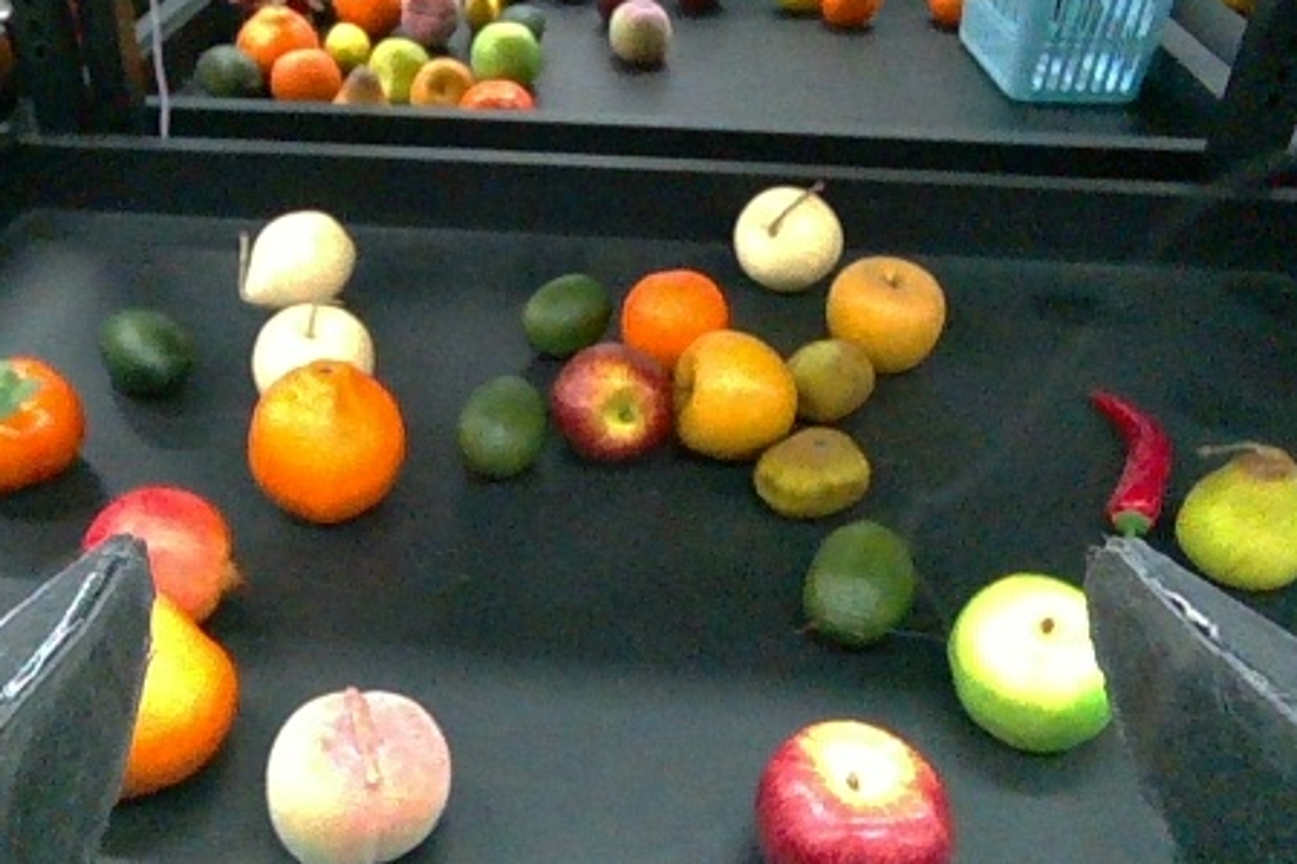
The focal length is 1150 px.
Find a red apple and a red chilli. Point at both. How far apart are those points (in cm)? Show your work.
Red apple: at (856, 819), depth ≈ 48.9 cm
Red chilli: at (1139, 455), depth ≈ 80.3 cm
Difference across the image ≈ 31.5 cm
Depth difference = 80.3 − 48.9 = 31.4 cm
Total distance = √(difference across the image² + depth difference²) = √(31.5² + 31.4²) = 44.5 cm
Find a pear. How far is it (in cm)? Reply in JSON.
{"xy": [1246, 515], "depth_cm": 69.5}
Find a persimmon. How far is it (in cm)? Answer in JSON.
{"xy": [12, 423], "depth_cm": 73.3}
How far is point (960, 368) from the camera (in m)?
0.93
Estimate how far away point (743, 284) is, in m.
1.06
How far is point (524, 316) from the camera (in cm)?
99.1
